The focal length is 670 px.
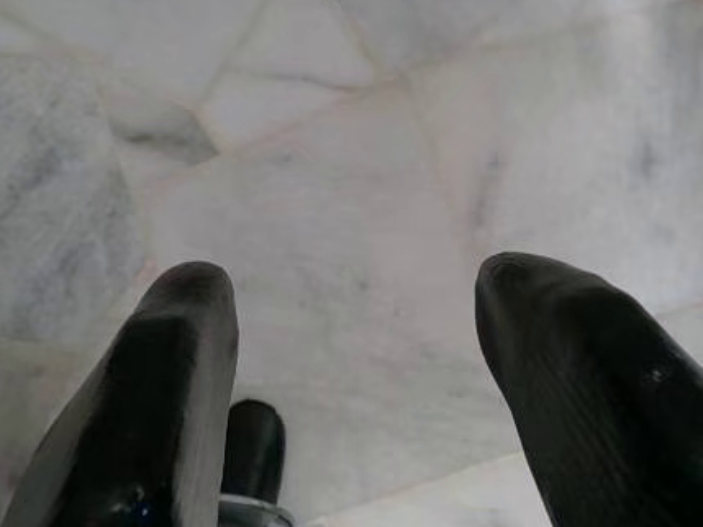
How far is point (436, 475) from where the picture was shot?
0.654 metres

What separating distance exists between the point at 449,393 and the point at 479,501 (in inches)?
4.08

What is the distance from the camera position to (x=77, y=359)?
650mm

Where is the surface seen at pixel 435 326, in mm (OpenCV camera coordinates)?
(82, 63, 674)

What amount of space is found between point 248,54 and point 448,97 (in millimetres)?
220

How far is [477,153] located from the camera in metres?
0.703

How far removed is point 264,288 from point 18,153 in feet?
1.004

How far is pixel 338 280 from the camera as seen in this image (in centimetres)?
67.4

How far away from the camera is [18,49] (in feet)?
2.282

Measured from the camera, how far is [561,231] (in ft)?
2.281

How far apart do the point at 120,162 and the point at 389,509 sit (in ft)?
1.454

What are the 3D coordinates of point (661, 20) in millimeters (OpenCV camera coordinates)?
(336, -266, 742)

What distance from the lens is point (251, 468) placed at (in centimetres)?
60.8

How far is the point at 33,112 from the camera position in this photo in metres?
0.684

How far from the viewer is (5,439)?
63.4 cm

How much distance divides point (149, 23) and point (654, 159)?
56.0 cm

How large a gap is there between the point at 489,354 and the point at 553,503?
1.00 inches

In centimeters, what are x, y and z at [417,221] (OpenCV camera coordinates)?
(6.6, -4.2, 68.8)
